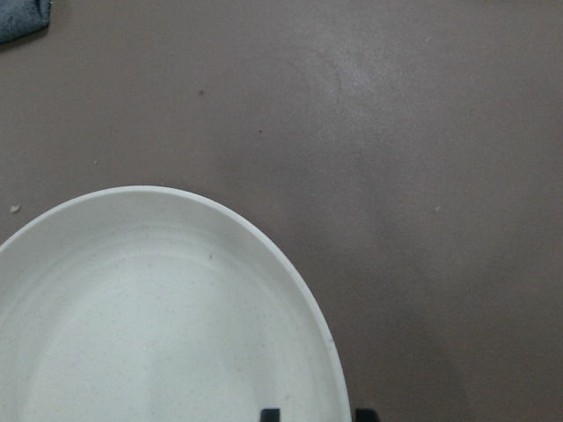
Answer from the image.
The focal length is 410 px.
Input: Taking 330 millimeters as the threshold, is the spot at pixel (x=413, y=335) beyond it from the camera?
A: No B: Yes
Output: A
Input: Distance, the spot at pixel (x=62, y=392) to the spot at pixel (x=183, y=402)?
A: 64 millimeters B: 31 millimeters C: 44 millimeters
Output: A
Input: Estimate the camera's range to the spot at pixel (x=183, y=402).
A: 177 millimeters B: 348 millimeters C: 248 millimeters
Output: A
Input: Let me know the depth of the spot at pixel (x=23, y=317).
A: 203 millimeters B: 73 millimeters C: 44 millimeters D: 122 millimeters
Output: A
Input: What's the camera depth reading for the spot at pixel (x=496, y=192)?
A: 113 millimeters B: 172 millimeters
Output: B
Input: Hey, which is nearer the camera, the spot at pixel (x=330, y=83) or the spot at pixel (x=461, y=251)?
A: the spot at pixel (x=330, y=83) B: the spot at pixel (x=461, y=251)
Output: B
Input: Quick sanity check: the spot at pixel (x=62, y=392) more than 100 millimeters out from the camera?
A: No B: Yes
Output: B
